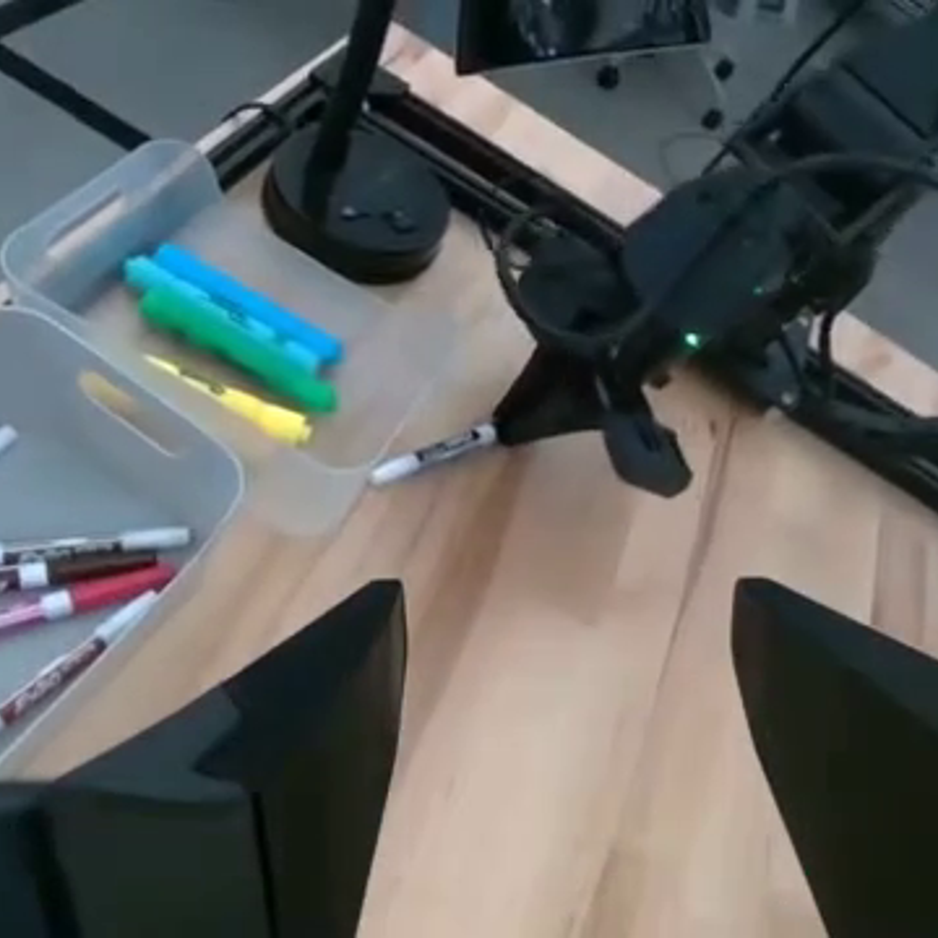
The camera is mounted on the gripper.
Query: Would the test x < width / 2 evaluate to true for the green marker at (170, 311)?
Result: Yes
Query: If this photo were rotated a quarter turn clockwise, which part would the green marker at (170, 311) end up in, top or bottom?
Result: Top
